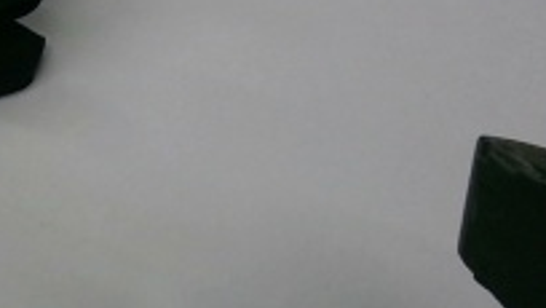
measured distance the point at <92, 84> to the point at <124, 199> (centimeters) = 5.4
point-to-point distance the point at <493, 306>–the point at <20, 207> (centimeters) = 14.2
the point at <124, 199> depth (from camera) (centimeters) = 18.5
the point at <191, 212> / the point at <456, 226> distance (centimeters) = 7.9
the point at <536, 4> depth (centimeters) = 24.9
viewer distance to the point at <20, 207> (centimeters) = 18.1
